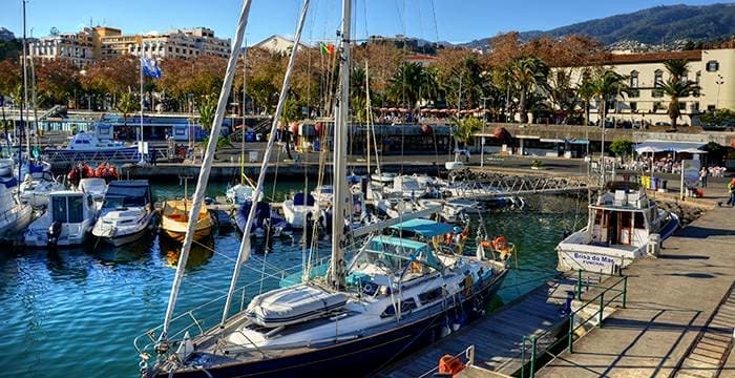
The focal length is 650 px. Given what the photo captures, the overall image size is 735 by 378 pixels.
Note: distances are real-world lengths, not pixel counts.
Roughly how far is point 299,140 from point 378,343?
6345 cm

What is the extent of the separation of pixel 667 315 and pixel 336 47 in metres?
13.3

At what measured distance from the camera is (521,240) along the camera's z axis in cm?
4003

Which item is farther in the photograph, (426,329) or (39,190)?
(39,190)

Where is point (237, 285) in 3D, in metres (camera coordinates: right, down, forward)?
(-5.80, 4.29, 28.86)

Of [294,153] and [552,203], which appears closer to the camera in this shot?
[552,203]

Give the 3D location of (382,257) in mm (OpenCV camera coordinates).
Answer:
(489, 2208, 20734)

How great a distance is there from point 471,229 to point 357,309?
27.0 m

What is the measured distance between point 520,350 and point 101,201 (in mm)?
35284

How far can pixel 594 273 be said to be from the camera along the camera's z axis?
2538 centimetres

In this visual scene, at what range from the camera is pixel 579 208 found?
52438 mm

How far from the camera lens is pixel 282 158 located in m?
72.9

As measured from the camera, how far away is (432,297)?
66.1ft

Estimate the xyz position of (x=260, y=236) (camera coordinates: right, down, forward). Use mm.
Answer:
(-6411, 2874, 38844)

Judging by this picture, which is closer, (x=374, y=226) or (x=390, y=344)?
(x=390, y=344)

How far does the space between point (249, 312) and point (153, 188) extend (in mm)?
46199

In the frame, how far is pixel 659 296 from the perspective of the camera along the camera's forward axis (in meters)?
22.0

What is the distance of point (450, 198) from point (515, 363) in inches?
1159

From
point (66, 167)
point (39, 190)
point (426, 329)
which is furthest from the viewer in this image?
point (66, 167)

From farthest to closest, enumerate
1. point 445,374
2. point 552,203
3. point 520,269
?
point 552,203, point 520,269, point 445,374

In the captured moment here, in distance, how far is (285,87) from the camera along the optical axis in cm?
1711

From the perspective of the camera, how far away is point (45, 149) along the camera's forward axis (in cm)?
6938

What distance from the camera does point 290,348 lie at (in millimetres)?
15992
